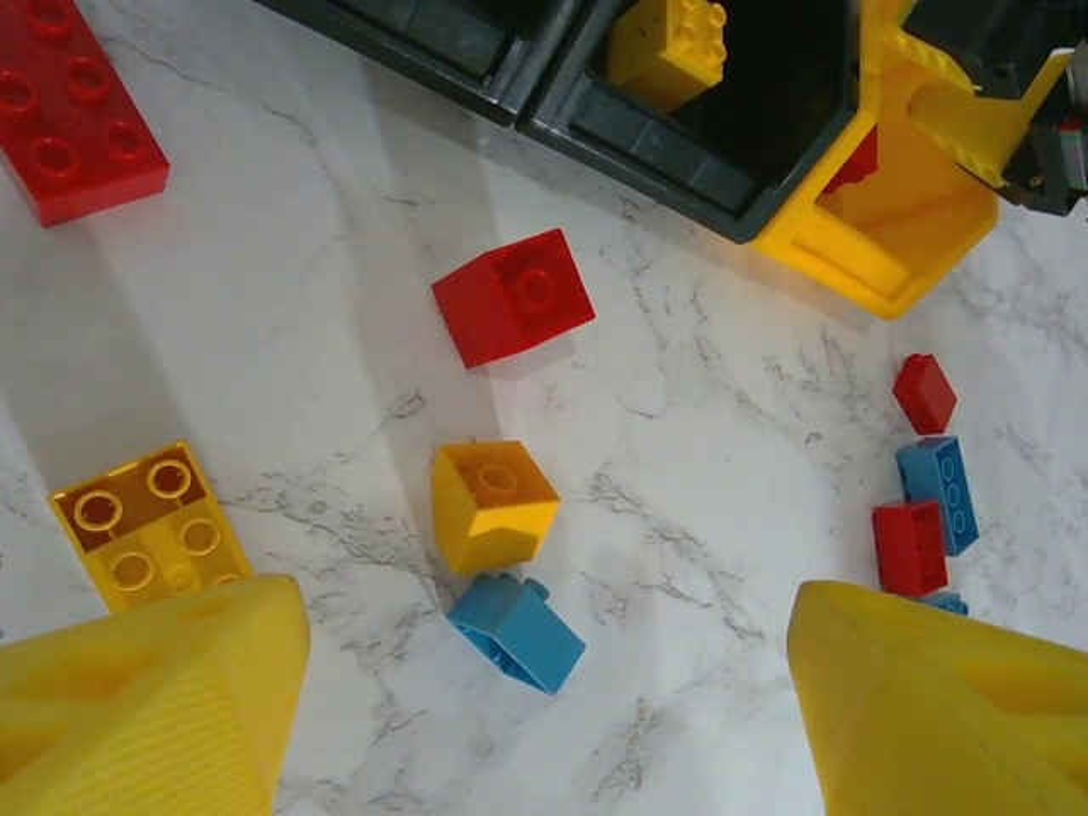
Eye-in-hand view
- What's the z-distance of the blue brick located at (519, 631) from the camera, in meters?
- The depth is 0.203 meters.
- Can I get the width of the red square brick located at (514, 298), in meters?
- Roughly 0.032 meters.
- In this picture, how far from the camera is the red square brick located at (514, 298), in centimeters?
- Maybe 20.5 centimeters.
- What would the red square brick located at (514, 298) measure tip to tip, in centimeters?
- It measures roughly 5.0 centimeters.
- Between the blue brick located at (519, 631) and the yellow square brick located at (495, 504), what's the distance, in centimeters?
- Approximately 4.0 centimeters.
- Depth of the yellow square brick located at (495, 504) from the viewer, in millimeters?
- Around 205 millimeters.
